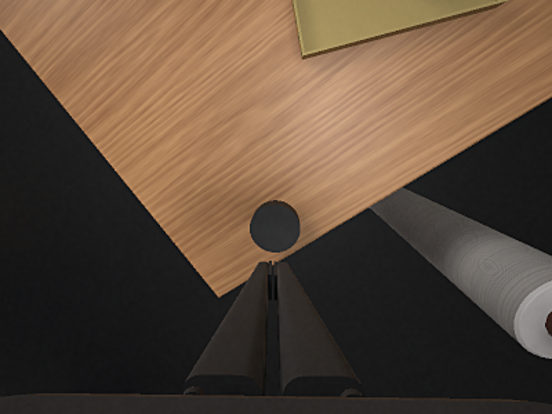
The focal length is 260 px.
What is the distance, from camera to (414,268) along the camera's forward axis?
1.078m

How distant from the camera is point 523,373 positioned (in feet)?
3.873

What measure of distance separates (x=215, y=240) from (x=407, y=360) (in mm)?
1323

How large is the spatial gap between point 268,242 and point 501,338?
1427 mm

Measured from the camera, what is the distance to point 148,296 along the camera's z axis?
1.190 meters

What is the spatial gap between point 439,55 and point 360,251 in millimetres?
941

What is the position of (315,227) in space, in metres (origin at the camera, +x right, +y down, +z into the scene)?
(0.038, 0.020, 0.254)

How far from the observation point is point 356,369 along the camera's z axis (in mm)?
1229

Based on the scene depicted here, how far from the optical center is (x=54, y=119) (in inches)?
39.27

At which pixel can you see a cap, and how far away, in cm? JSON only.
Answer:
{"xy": [275, 227], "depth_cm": 23.9}

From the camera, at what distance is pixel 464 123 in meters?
0.222

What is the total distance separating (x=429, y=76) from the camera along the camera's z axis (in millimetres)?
214

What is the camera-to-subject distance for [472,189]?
982 mm

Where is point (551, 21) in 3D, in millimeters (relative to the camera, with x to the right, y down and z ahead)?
(210, -141, 200)

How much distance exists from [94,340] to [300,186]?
1.551 metres
